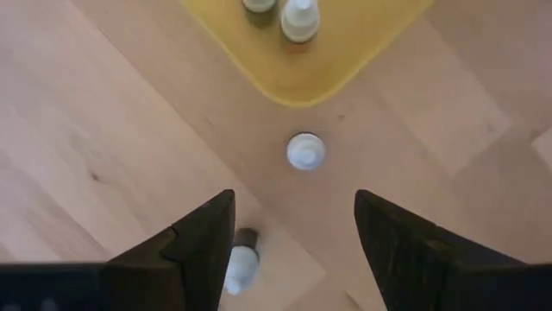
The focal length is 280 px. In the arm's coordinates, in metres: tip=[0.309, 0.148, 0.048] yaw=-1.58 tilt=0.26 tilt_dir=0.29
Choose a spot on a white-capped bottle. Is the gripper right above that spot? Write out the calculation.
White-capped bottle: pixel (304, 151)
Where the gripper would land: (300, 176)
Offset right in the image ≈ 0.001 m
Offset up in the image ≈ 0.019 m
Image right, in the arm's axes = (cos(yaw), sin(yaw)) = (cos(-1.58), sin(-1.58)) = (-0.009, -1.000)
Image up, in the arm's axes = (-sin(yaw), cos(yaw)) = (1.000, -0.009)
Move = offset right × image right + offset up × image up = 0.001 × (-0.009, -1.000) + 0.019 × (1.000, -0.009) = (0.019, -0.001) m
New position = tip + move = (0.309, 0.148) + (0.019, -0.001) = (0.328, 0.147) m
Distance to move = √(0.019² + (-0.001)²) = 0.019 m
Lined up (within 0.02 m)? 0.019 < 0.02, so yes
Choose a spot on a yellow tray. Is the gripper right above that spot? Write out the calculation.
Yellow tray: pixel (346, 52)
Where the gripper would land: (300, 176)
Offset right in the image ≈ 0.025 m
Offset up in the image ≈ 0.071 m
Image right, in the arm's axes = (cos(yaw), sin(yaw)) = (cos(-1.58), sin(-1.58)) = (-0.009, -1.000)
Image up, in the arm's axes = (-sin(yaw), cos(yaw)) = (1.000, -0.009)
Move = offset right × image right + offset up × image up = 0.025 × (-0.009, -1.000) + 0.071 × (1.000, -0.009) = (0.071, -0.026) m
New position = tip + move = (0.309, 0.148) + (0.071, -0.026) = (0.380, 0.122) m
Distance to move = √(0.071² + (-0.026)²) = 0.076 m
Lined up (within 0.02 m)? 0.076 ≥ 0.02, so no
